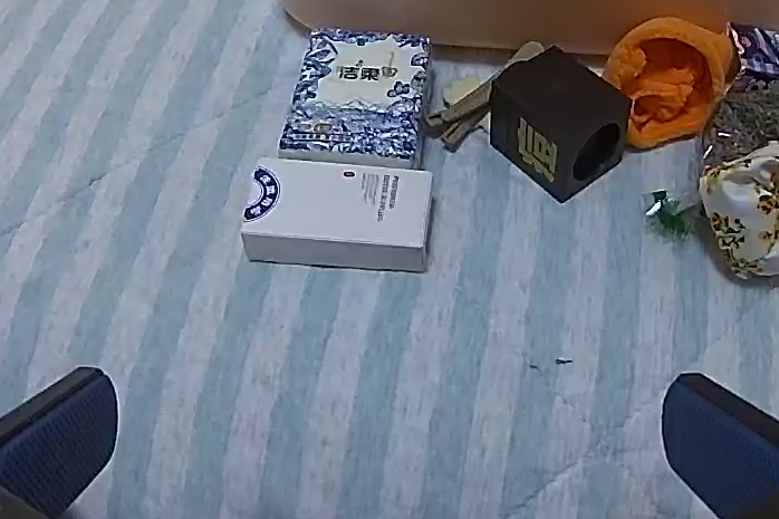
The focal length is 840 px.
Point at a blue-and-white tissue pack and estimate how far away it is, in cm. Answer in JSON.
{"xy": [355, 96], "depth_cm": 29.2}
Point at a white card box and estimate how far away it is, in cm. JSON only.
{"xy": [339, 213], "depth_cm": 26.8}
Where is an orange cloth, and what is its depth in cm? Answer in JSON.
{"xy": [670, 84], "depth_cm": 30.2}
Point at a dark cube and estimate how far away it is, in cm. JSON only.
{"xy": [557, 124], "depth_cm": 27.5}
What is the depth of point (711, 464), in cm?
12.1
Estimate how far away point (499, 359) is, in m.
0.256
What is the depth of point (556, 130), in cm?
27.4
